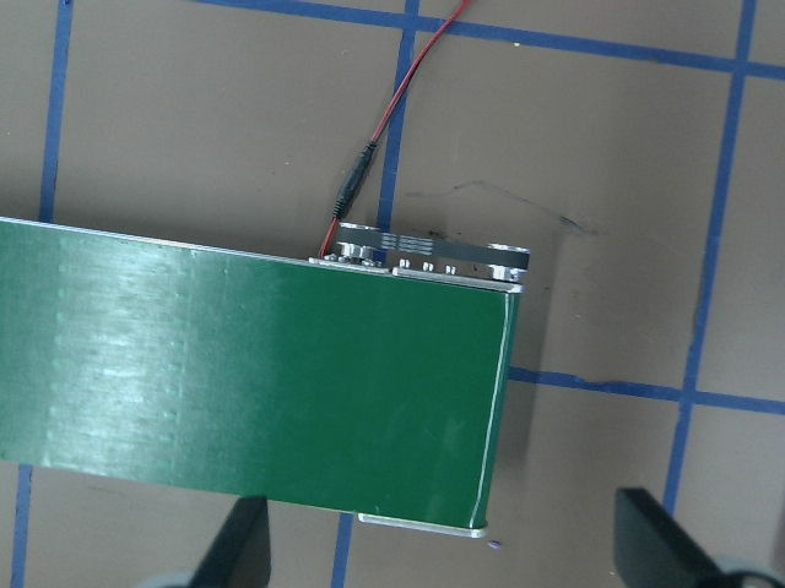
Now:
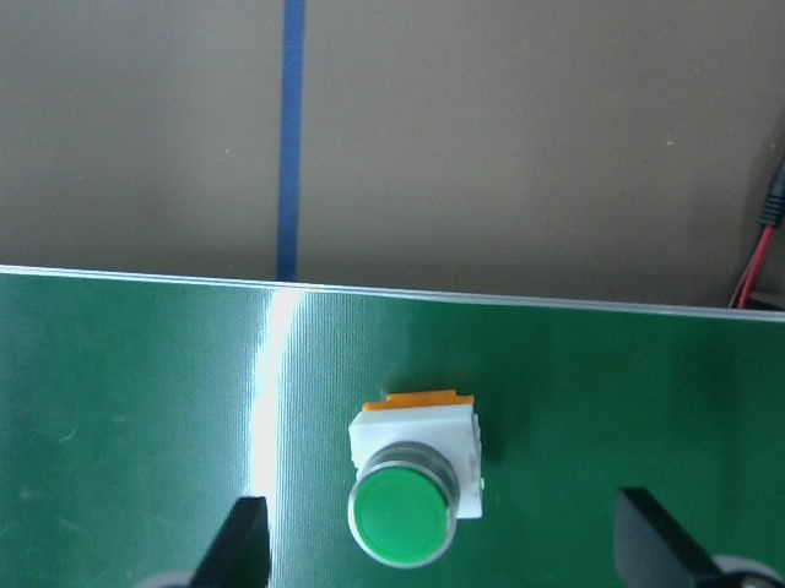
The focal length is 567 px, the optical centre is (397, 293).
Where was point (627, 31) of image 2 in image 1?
[267, 93]
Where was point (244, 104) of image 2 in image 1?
[23, 103]
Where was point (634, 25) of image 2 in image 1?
[271, 90]
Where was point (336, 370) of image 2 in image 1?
[46, 272]
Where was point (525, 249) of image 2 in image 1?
[201, 217]
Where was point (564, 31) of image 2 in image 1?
[231, 87]
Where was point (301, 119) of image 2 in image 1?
[61, 118]
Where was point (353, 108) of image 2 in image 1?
[97, 116]
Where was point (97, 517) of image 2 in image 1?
out of view
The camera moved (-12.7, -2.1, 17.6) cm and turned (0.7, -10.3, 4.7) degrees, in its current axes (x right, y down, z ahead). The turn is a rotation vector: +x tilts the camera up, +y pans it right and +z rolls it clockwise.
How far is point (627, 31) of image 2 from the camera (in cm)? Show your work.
In image 1: (267, 93)
Lens distortion: small
With the camera's turn undone = (267, 93) rotated by (-0.7, 10.3, -4.7) degrees = (356, 113)
Disparity in x = 356 - 627 = -271 px
Pixels from centre = 356 - 397 = -41 px
Depth = (focal length · move right - pixels from centre · move ahead) / disparity = (567 · (-12.7) - (-41) · 17.6) / (-271) = (-7200.9 - (-721.6)) / (-271) = -6479.3 / (-271) = 23.9 cm
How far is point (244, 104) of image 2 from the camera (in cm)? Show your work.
In image 1: (23, 103)
Lens distortion: small
With the camera's turn undone = (23, 103) rotated by (-0.7, 10.3, -4.7) degrees = (144, 152)
Disparity in x = 144 - 244 = -100 px
Pixels from centre = 144 - 397 = -253 px
Depth = (focal length · move right - pixels from centre · move ahead) / disparity = (567 · (-12.7) - (-253) · 17.6) / (-100) = (-7200.9 - (-4452.8)) / (-100) = -2748.1 / (-100) = 27.5 cm
